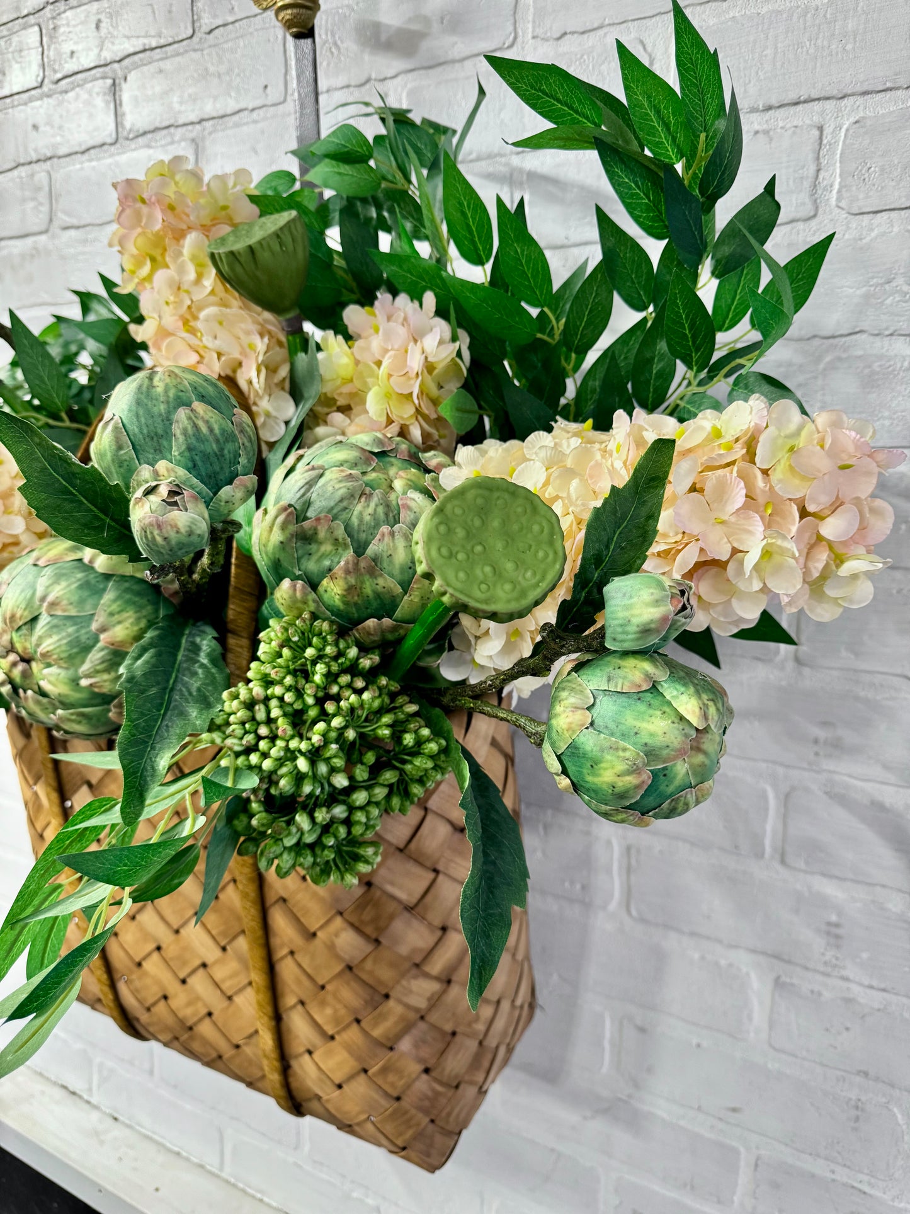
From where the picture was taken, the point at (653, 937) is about 913 mm away.
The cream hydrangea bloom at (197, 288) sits 716 mm from the camera.
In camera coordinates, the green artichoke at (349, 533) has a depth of 600 mm.
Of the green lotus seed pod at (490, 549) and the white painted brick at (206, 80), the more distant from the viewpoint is the white painted brick.
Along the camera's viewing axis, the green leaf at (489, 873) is 604 mm out.
